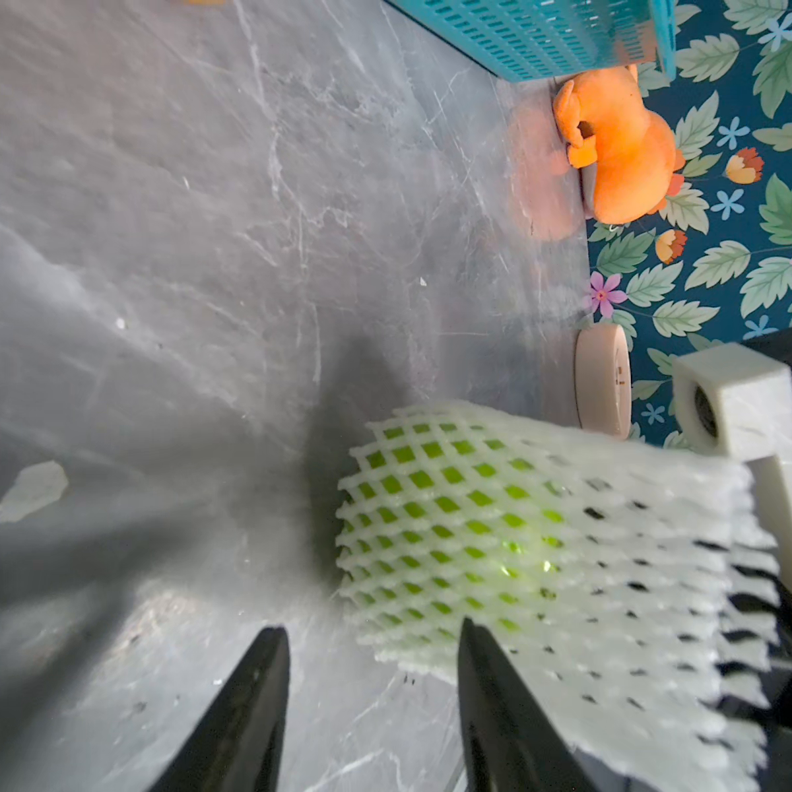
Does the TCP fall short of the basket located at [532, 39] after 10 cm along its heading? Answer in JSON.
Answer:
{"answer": true}
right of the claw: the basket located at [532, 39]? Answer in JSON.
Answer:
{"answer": true}
